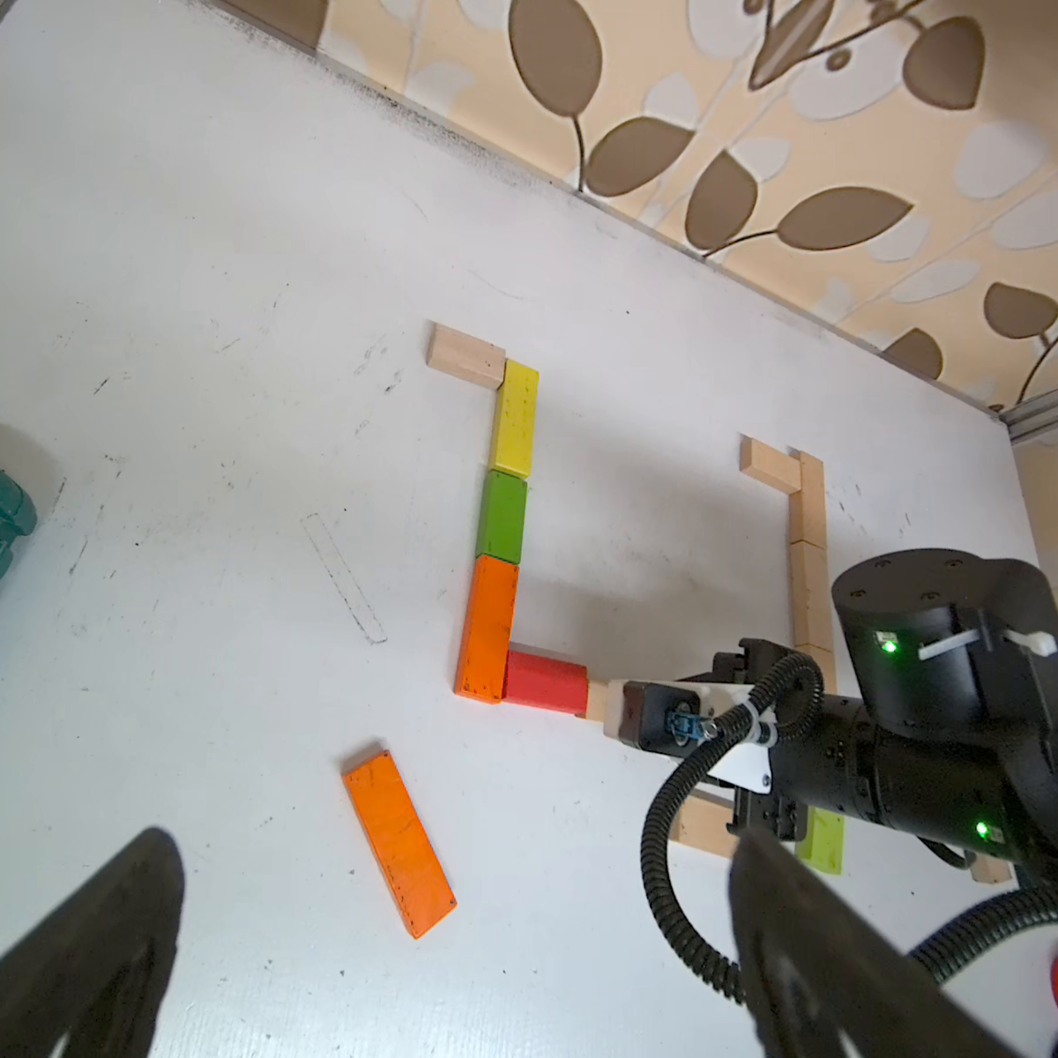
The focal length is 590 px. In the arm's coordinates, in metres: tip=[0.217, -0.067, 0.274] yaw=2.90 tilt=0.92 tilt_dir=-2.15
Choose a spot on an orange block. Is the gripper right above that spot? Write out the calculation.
Orange block: pixel (489, 628)
Going straight down, the gripper lands at: (263, 806)
Error right in the picture: about 0.129 m
Error up in the picture: about 0.099 m
Picture right, in the arm's axes = (cos(yaw), sin(yaw)) = (cos(2.90), sin(2.90)) = (-0.971, 0.239)
Picture up, in the arm's axes = (-sin(yaw), cos(yaw)) = (-0.239, -0.971)
Move = error right * picture right + error up * picture up = 0.129 * (-0.971, 0.239) + 0.099 * (-0.239, -0.971) = (-0.149, -0.065) m
New position = tip + move = (0.217, -0.067) + (-0.149, -0.065) = (0.068, -0.132) m
Length of the move = sqrt((-0.149)^2 + (-0.065)^2) = 0.163 m
Lined up (within 0.02 m)? 0.163 >= 0.02, so no
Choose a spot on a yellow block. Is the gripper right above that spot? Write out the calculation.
Yellow block: pixel (517, 415)
Going straight down, the gripper lands at: (263, 806)
Error right in the picture: about 0.154 m
Error up in the picture: about 0.253 m
Picture right, in the arm's axes = (cos(yaw), sin(yaw)) = (cos(2.90), sin(2.90)) = (-0.971, 0.239)
Picture up, in the arm's axes = (-sin(yaw), cos(yaw)) = (-0.239, -0.971)
Move = error right * picture right + error up * picture up = 0.154 * (-0.971, 0.239) + 0.253 * (-0.239, -0.971) = (-0.210, -0.209) m
New position = tip + move = (0.217, -0.067) + (-0.210, -0.209) = (0.007, -0.276) m
Length of the move = sqrt((-0.210)^2 + (-0.209)^2) = 0.296 m
Lined up (within 0.02 m)? 0.296 >= 0.02, so no
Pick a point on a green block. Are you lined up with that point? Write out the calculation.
Green block: pixel (500, 517)
Going straight down, the gripper lands at: (263, 806)
Error right in the picture: about 0.139 m
Error up in the picture: about 0.173 m
Picture right, in the arm's axes = (cos(yaw), sin(yaw)) = (cos(2.90), sin(2.90)) = (-0.971, 0.239)
Picture up, in the arm's axes = (-sin(yaw), cos(yaw)) = (-0.239, -0.971)
Move = error right * picture right + error up * picture up = 0.139 * (-0.971, 0.239) + 0.173 * (-0.239, -0.971) = (-0.176, -0.135) m
New position = tip + move = (0.217, -0.067) + (-0.176, -0.135) = (0.041, -0.202) m
Length of the move = sqrt((-0.176)^2 + (-0.135)^2) = 0.222 m
Lined up (within 0.02 m)? 0.222 >= 0.02, so no
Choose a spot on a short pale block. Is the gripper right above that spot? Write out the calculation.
Short pale block: pixel (465, 356)
Going straight down, the gripper lands at: (263, 806)
Error right in the picture: about 0.114 m
Error up in the picture: about 0.296 m
Picture right, in the arm's axes = (cos(yaw), sin(yaw)) = (cos(2.90), sin(2.90)) = (-0.971, 0.239)
Picture up, in the arm's axes = (-sin(yaw), cos(yaw)) = (-0.239, -0.971)
Move = error right * picture right + error up * picture up = 0.114 * (-0.971, 0.239) + 0.296 * (-0.239, -0.971) = (-0.181, -0.260) m
New position = tip + move = (0.217, -0.067) + (-0.181, -0.260) = (0.036, -0.327) m
Length of the move = sqrt((-0.181)^2 + (-0.260)^2) = 0.317 m
Lined up (within 0.02 m)? 0.317 >= 0.02, so no
